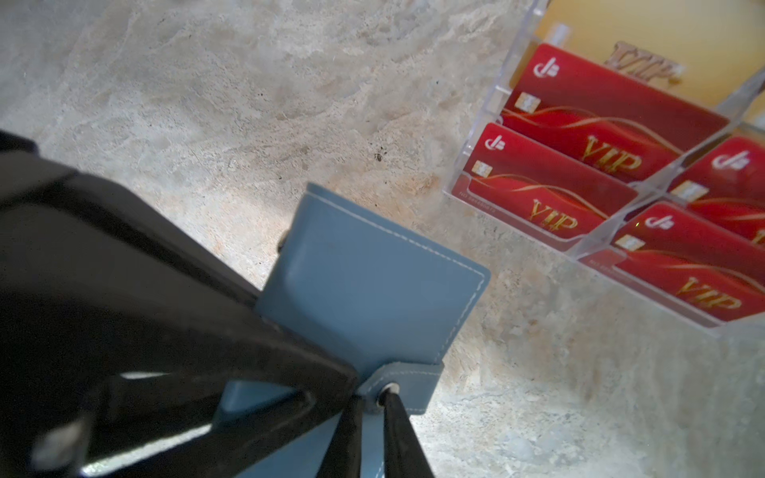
Q1. After rotating the frame by 180°, which direction from the red credit cards seen at 542,194, right or left, would you look to find the snap tab strap seen at 407,384?
A1. right

Q2. From the camera's angle, does the snap tab strap seen at 407,384 head right if it's pushed away from the red credit cards seen at 542,194?
A2. no

